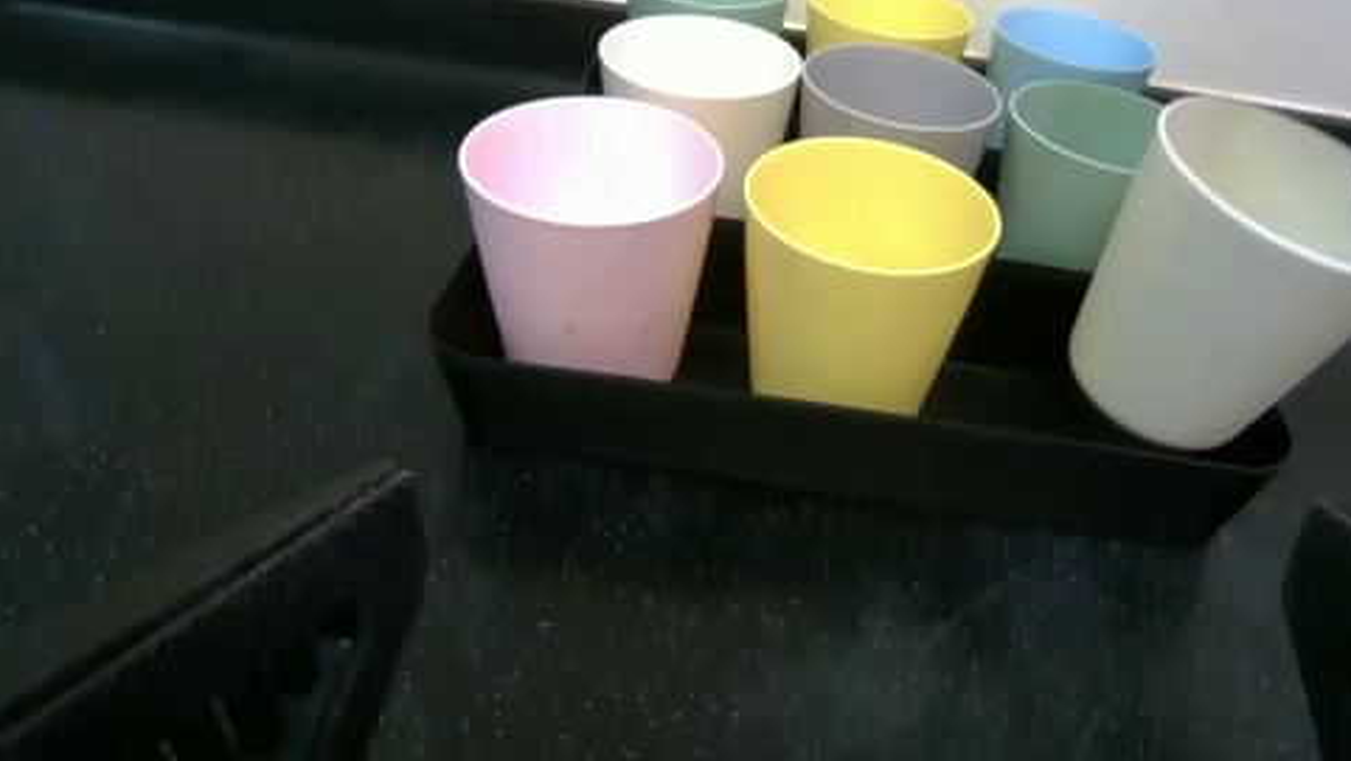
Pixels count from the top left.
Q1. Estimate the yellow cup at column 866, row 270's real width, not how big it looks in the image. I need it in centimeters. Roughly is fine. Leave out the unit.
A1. 7

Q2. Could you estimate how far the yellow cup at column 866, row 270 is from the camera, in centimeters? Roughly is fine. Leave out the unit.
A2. 24

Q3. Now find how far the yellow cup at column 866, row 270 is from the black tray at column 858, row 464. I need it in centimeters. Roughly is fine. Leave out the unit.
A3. 7

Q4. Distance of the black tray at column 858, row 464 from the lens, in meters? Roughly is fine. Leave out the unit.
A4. 0.27

